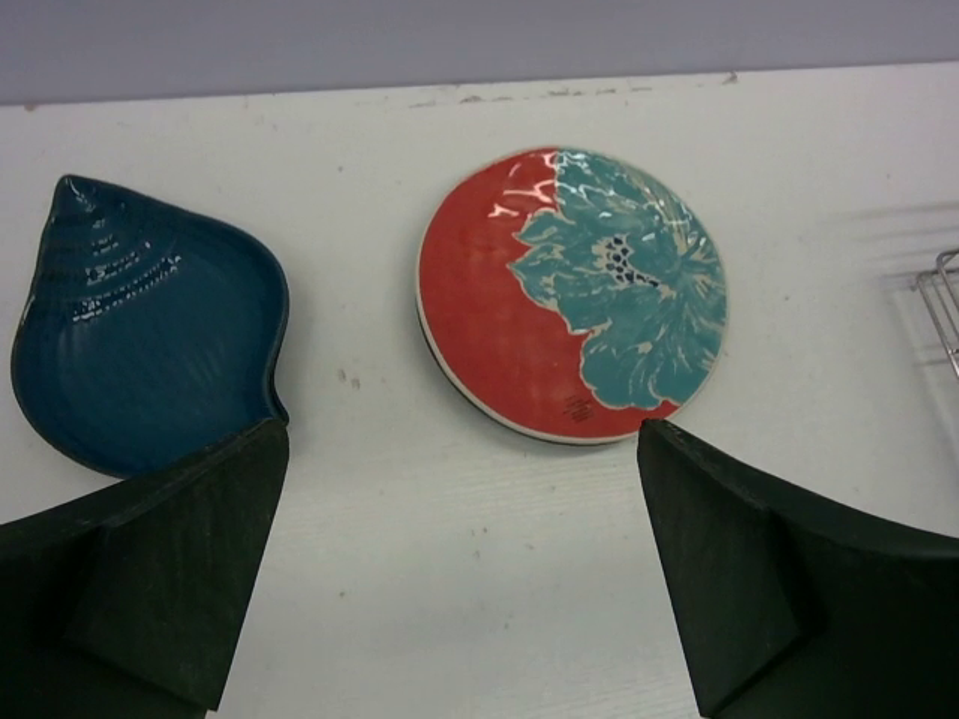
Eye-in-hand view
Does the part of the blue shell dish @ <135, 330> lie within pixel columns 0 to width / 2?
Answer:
Yes.
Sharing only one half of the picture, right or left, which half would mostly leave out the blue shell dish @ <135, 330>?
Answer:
Right.
